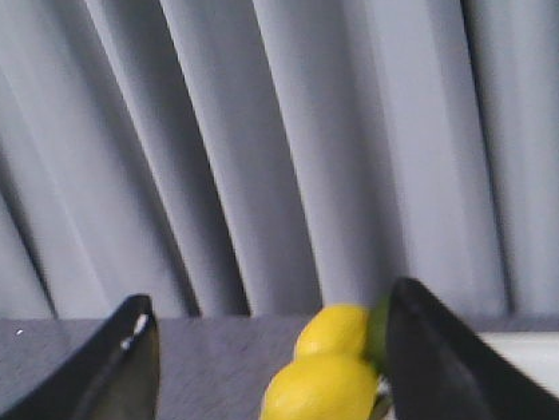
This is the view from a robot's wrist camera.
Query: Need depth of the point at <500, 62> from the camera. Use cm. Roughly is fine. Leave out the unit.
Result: 52
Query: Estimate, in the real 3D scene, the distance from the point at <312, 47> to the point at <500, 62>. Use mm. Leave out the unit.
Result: 159
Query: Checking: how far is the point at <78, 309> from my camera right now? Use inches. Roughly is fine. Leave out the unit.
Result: 32
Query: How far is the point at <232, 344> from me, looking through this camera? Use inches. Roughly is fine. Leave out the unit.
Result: 25
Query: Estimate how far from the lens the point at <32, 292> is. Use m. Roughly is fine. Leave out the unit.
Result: 0.82
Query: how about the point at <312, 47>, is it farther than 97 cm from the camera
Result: no
